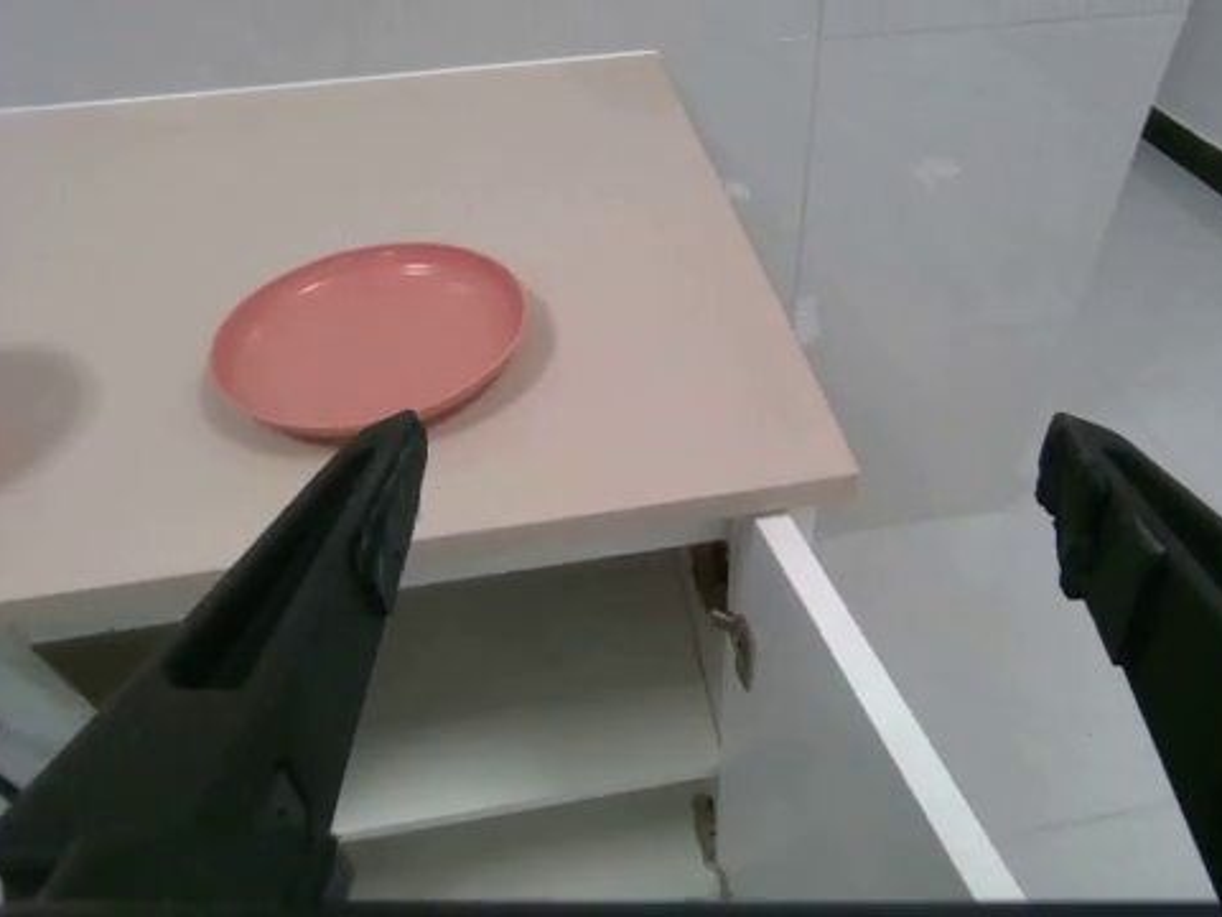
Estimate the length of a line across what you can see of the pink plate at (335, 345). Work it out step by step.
True size: about 16.4 cm
Endpoints: (213, 367), (524, 312)
Size in pixels = sqrt((524 - 213)^2 + (367 - 312)^2) = 316 px
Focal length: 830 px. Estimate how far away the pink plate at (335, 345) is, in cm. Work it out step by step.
Depth = focal length * true size / size in pixels = 830 * 16.4 / 316 = 43.1 cm
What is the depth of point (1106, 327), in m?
1.55
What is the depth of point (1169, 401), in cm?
144.0
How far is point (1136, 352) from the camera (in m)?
1.51
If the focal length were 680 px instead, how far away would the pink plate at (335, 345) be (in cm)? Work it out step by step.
Depth = focal length * true size / size in pixels = 680 * 16.4 / 316 = 35.3 cm
